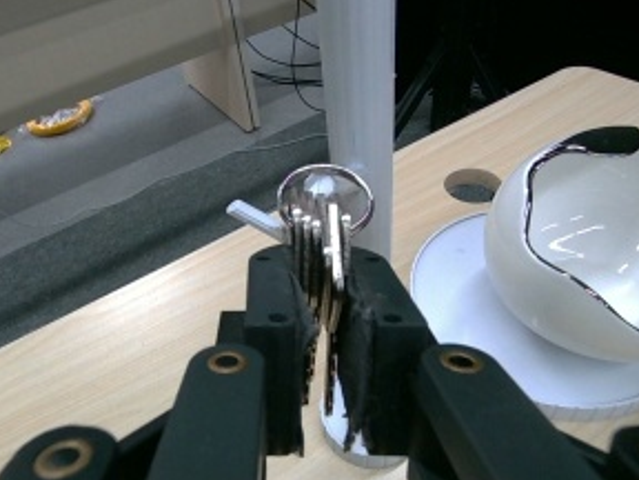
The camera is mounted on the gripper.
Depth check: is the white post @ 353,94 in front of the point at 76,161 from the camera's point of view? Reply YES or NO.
YES

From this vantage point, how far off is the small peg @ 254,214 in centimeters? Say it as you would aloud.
Nineteen centimetres

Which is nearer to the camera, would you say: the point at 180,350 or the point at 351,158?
The point at 351,158

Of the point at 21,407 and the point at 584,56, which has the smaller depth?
The point at 21,407

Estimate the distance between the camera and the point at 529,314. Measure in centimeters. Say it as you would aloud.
Twenty-seven centimetres

